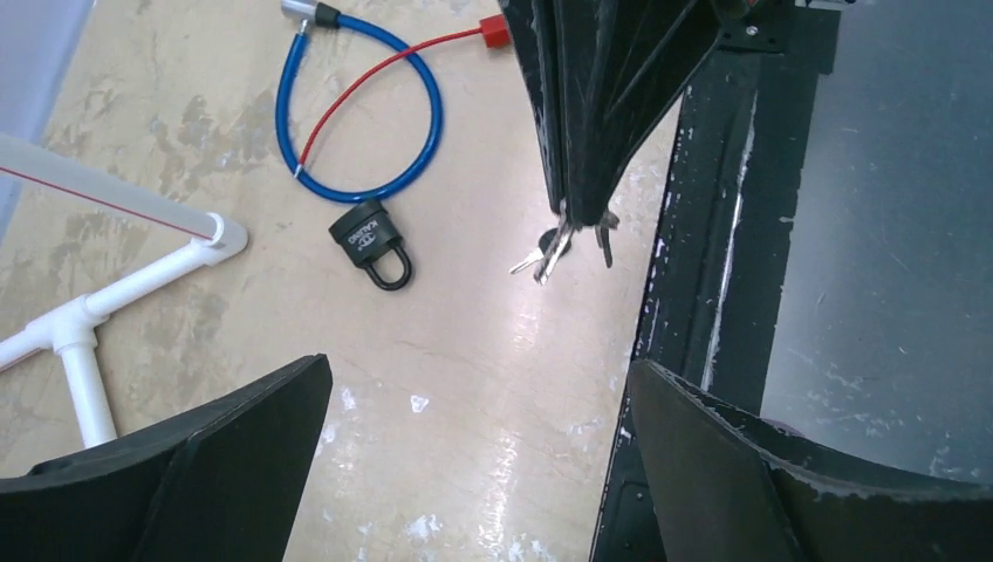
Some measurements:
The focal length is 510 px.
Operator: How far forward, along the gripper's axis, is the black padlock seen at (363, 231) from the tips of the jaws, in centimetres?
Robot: 27.6 centimetres in the pointing direction.
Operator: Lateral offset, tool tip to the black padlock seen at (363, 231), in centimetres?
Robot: For the black padlock seen at (363, 231): 12.5 centimetres to the left.
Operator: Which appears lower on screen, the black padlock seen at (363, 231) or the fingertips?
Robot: The fingertips are lower in the shot.
